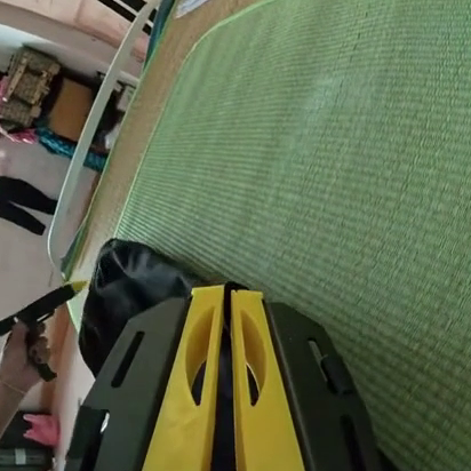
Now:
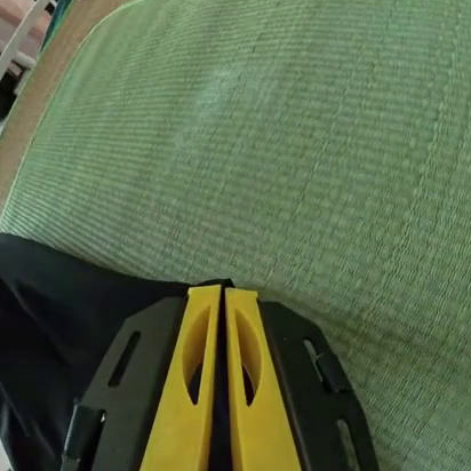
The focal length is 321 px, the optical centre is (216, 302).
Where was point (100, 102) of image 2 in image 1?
[212, 112]
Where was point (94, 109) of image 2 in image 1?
[207, 118]
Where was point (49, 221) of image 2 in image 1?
[170, 218]
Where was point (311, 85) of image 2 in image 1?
[405, 88]
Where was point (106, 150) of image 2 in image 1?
[223, 154]
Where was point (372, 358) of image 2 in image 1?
[468, 327]
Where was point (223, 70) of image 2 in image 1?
[325, 78]
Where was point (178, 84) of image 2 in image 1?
[286, 92]
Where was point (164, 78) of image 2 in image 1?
[271, 88]
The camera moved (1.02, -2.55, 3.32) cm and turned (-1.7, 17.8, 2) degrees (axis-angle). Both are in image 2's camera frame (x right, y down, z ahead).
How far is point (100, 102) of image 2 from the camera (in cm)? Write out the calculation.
Match in image 1: (212, 112)
Lens distortion: too large to triangulate
Depth: about 38.7 cm
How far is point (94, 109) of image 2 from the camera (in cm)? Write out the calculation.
Match in image 1: (207, 118)
Lens distortion: too large to triangulate
Depth: about 39.1 cm
